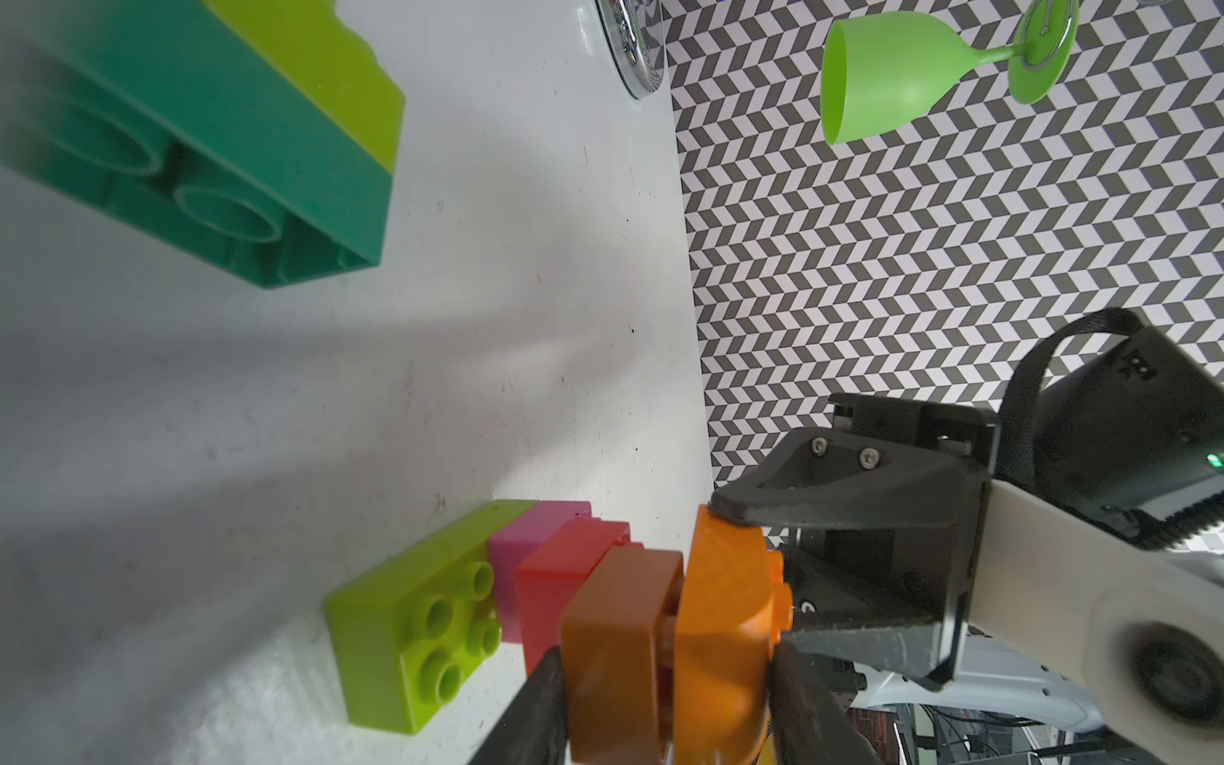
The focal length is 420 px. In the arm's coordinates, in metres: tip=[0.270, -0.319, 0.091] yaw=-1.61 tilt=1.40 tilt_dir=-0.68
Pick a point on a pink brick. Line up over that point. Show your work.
Pink brick: at (537, 524)
Where the gripper would land: (457, 650)
Gap right in the picture ≈ 0.015 m
Gap up in the picture ≈ 0.033 m
Picture right, in the arm's axes = (cos(yaw), sin(yaw)) = (cos(-1.61), sin(-1.61)) = (-0.039, -0.999)
Picture up, in the arm's axes = (-sin(yaw), cos(yaw)) = (0.999, -0.039)
Move = gap right * picture right + gap up * picture up = 0.015 * (-0.039, -0.999) + 0.033 * (0.999, -0.039) = (0.032, -0.016) m
Target = tip + move = (0.270, -0.319) + (0.032, -0.016) = (0.302, -0.335) m
Distance to move = sqrt(0.032^2 + (-0.016)^2) = 0.036 m
Lined up before the move (within 0.02 m)? 0.036 >= 0.02, so no
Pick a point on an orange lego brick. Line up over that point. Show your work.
Orange lego brick: at (618, 619)
Where the gripper would land: (457, 650)
Gap right in the picture ≈ -0.024 m (measured parallel to the ground, though from here the point appears right of the landing spot)
Gap up in the picture ≈ 0.006 m
Picture right, in the arm's axes = (cos(yaw), sin(yaw)) = (cos(-1.61), sin(-1.61)) = (-0.039, -0.999)
Picture up, in the arm's axes = (-sin(yaw), cos(yaw)) = (0.999, -0.039)
Move = gap right * picture right + gap up * picture up = -0.024 * (-0.039, -0.999) + 0.006 * (0.999, -0.039) = (0.007, 0.024) m
Target = tip + move = (0.270, -0.319) + (0.007, 0.024) = (0.277, -0.295) m
Distance to move = sqrt(0.007^2 + 0.024^2) = 0.025 m
Lined up before the move (within 0.02 m)? 0.025 >= 0.02, so no
